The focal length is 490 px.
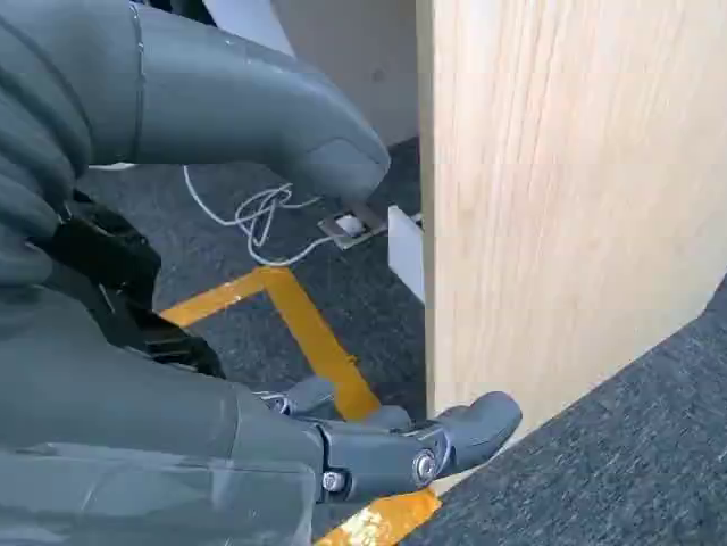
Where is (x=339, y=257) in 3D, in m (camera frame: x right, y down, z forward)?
(-0.047, -0.031, 0.994)

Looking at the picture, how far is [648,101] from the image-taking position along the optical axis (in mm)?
371

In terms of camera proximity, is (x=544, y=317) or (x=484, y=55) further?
(x=544, y=317)

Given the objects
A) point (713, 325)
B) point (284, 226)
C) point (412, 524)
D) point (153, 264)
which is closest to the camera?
point (153, 264)

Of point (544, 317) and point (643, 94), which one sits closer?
point (643, 94)

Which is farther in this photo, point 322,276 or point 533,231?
point 322,276

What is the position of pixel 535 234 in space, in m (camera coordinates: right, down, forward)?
(0.143, -0.032, 0.401)

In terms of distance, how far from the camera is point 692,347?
2.578ft

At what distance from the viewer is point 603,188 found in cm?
41.2

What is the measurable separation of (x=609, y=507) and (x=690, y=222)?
380 mm

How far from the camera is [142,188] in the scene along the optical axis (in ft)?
3.930

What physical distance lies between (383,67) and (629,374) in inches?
31.39

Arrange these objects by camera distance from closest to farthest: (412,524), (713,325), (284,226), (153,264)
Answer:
(153,264)
(412,524)
(713,325)
(284,226)

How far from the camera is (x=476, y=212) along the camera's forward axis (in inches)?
13.51

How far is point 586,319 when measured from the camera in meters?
0.563

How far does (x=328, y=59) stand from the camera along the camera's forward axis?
1045mm

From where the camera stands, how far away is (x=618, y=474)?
652 mm

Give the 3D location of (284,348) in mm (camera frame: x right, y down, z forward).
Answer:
(-133, 129, 848)

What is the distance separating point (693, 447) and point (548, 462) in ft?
0.696

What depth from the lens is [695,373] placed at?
2.467ft

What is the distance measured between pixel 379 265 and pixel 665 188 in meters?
0.574

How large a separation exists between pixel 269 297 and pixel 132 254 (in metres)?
0.496

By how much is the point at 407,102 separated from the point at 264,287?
0.565m
